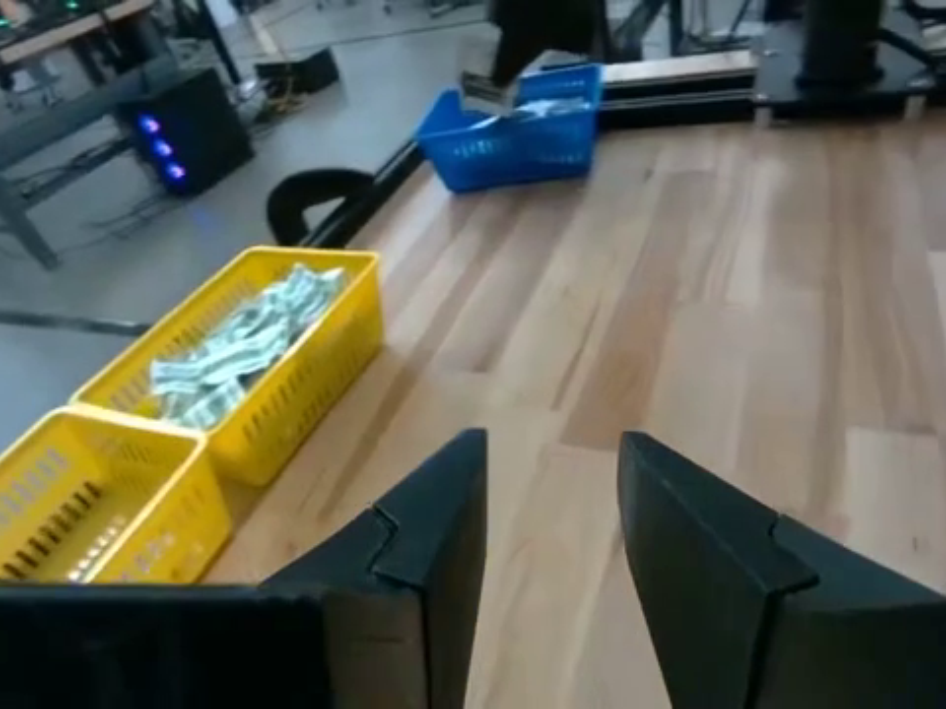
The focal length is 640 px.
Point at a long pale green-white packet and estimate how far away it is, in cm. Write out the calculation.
Location: (202, 383)
Edges: (160, 410), (343, 285)
Apparent size = √((343 - 160)² + (410 - 285)²) = 222 px
Physical size ≈ 12.1 cm
Distance = focal length × physical size / apparent size = 640 × 12.1 / 222 = 34.9 cm
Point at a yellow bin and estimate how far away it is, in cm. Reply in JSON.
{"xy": [263, 432], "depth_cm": 32.1}
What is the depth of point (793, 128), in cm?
51.7
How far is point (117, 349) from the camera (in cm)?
216.1
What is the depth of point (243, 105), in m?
3.555
